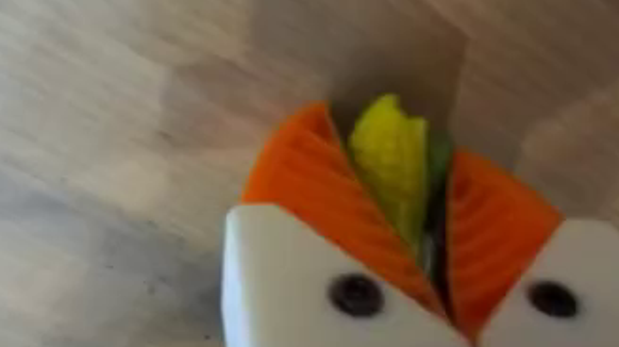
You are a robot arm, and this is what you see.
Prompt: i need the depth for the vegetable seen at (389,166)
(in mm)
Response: about 189 mm

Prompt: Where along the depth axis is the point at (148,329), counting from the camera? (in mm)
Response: about 231 mm

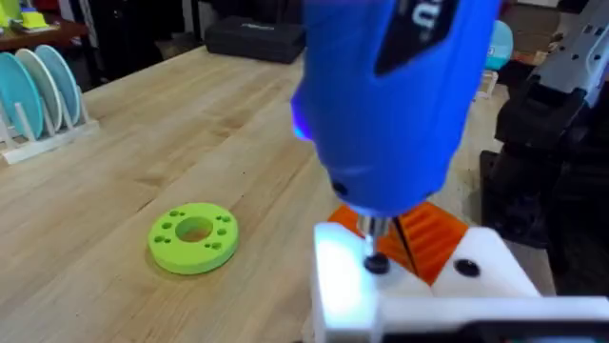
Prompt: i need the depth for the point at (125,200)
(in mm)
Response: about 420 mm

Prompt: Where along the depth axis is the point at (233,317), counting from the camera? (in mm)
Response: about 307 mm

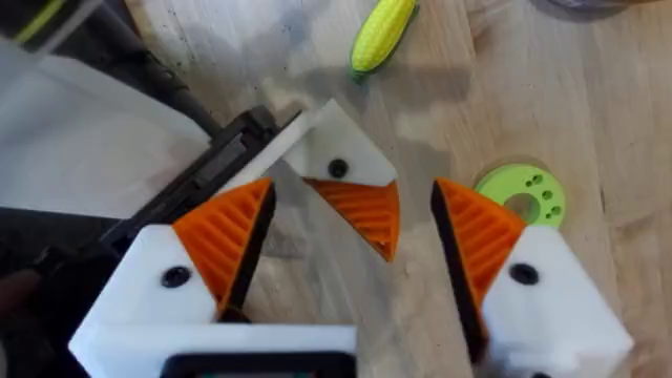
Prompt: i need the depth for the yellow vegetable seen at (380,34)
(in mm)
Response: about 326 mm

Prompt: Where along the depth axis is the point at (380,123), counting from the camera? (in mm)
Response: about 375 mm

